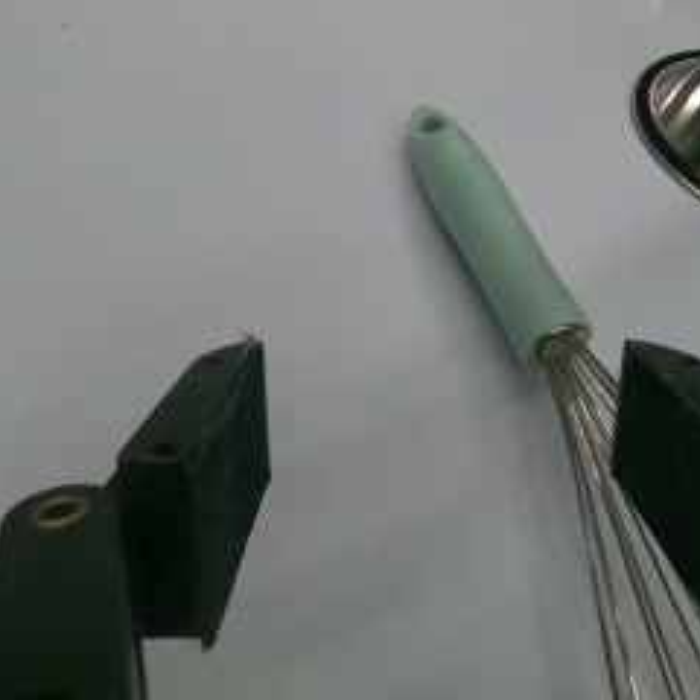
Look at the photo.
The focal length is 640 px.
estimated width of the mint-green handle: 2.4 cm.
